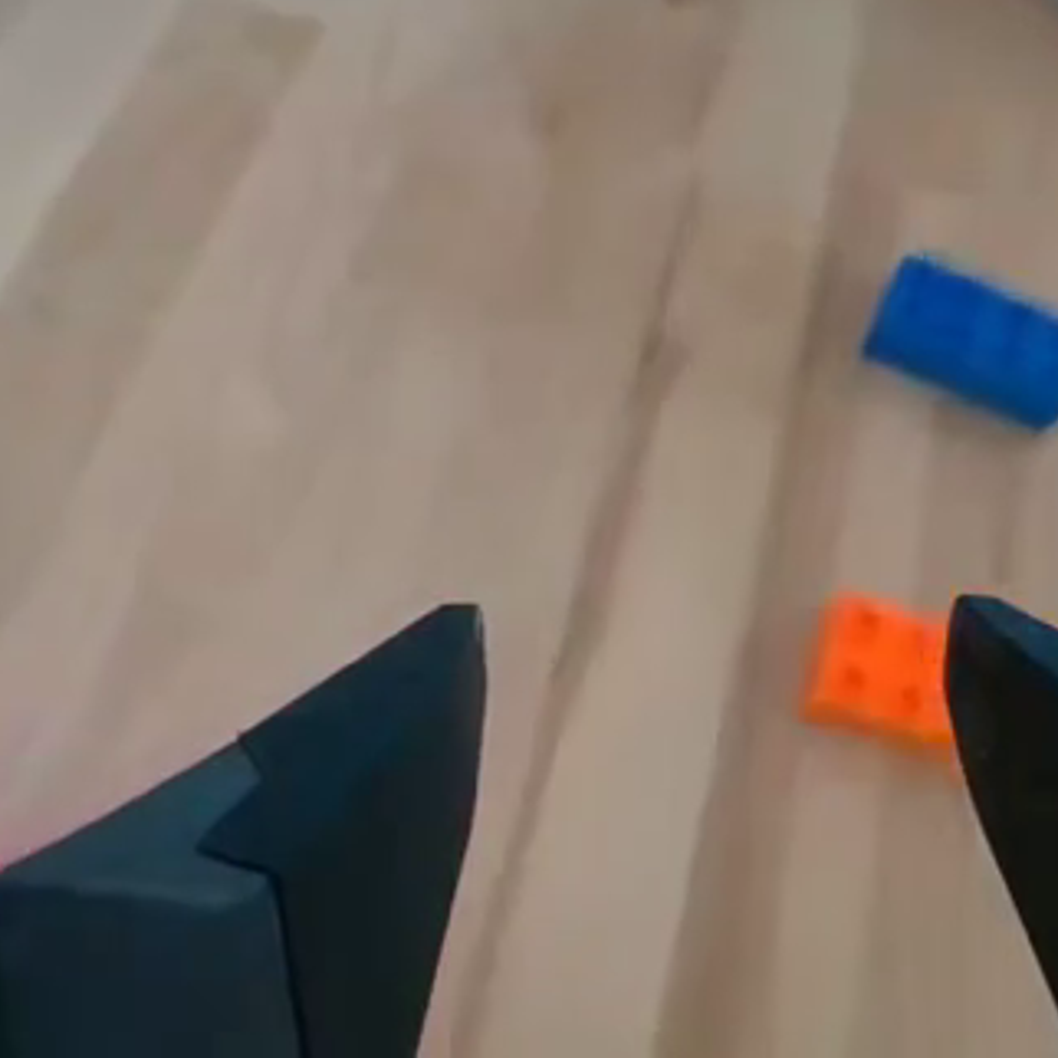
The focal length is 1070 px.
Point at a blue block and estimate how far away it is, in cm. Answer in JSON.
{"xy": [980, 336], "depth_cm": 32.5}
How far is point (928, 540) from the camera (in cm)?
31.9
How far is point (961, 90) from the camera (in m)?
0.401
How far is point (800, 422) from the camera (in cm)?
33.0
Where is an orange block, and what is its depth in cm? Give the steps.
Pixel: (885, 675)
Edge pixels: (873, 738), (898, 606)
Apparent size = sqrt((898 - 873)**2 + (738 - 606)**2) = 134 px
Physical size ~ 3.6 cm
Distance = focal length * physical size / apparent size = 1070 * 3.6 / 134 = 28.7 cm
